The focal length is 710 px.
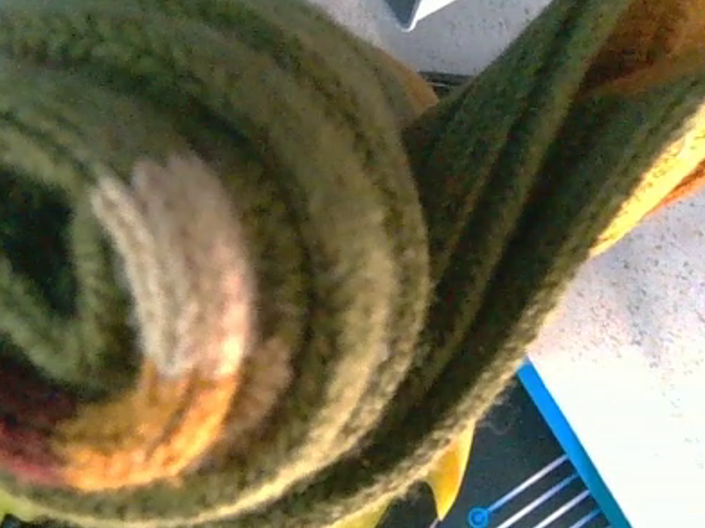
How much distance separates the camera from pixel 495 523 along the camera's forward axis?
0.607 metres

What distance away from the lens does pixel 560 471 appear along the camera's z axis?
0.625m

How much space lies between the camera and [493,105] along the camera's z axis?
2.50 inches

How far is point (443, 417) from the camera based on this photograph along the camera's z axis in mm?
55

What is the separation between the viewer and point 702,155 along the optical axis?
6.9 centimetres

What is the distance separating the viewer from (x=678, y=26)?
0.237 ft

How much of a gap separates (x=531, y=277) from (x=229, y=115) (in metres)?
0.028

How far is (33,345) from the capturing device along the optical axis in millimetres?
40

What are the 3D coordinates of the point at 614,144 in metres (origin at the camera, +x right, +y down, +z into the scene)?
(0.022, -0.010, 0.059)

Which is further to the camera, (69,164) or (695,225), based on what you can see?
(695,225)

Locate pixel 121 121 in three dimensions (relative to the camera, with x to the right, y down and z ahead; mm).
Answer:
(-13, -8, 40)

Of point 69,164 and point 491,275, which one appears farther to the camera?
point 491,275

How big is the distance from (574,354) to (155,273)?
47.2cm

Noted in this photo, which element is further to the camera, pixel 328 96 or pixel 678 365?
pixel 678 365

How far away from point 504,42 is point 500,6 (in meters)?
0.019

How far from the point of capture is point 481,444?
620mm

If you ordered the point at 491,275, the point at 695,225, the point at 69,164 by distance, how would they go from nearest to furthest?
the point at 69,164, the point at 491,275, the point at 695,225

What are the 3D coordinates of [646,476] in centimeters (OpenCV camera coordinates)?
(20.1, 14.6, 47.7)

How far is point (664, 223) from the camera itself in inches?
12.73

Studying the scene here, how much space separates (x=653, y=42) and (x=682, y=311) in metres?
0.308

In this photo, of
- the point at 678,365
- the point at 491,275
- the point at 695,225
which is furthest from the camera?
the point at 678,365

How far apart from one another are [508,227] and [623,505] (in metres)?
0.550
